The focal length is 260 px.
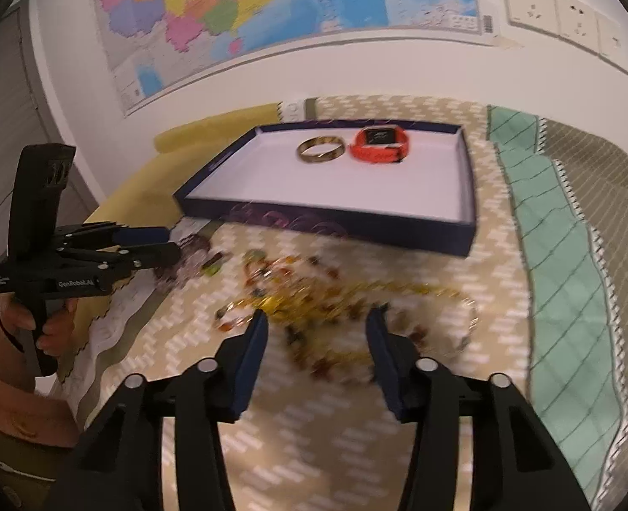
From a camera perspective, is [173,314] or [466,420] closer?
[466,420]

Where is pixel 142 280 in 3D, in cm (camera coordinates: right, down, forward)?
(-17.4, 2.6, 22.1)

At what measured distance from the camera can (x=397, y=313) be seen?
14.4 centimetres

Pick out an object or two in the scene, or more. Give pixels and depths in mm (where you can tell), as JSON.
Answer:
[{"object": "dark blue tray", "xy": [326, 224], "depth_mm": 195}, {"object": "tortoiseshell bangle", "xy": [321, 150]}, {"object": "orange watch", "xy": [379, 145]}]

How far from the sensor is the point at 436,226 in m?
0.155

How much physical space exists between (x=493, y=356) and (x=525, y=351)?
23mm

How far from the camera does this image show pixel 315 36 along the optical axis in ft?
0.983

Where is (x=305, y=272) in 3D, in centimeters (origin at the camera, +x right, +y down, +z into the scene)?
(-0.6, 1.2, 18.7)

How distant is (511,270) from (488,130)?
263 millimetres

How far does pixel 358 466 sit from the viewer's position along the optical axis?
0.094 meters

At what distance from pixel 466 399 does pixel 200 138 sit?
2.031ft

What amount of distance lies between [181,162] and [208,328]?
0.404 m

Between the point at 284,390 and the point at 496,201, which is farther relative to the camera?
the point at 496,201

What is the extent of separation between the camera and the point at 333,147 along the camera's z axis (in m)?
0.313

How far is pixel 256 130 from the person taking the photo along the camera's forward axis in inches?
14.32

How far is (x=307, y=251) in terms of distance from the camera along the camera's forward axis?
0.201 metres

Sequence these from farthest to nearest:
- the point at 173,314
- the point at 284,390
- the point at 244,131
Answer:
the point at 244,131 > the point at 173,314 > the point at 284,390

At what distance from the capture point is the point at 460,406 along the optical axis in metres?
0.062
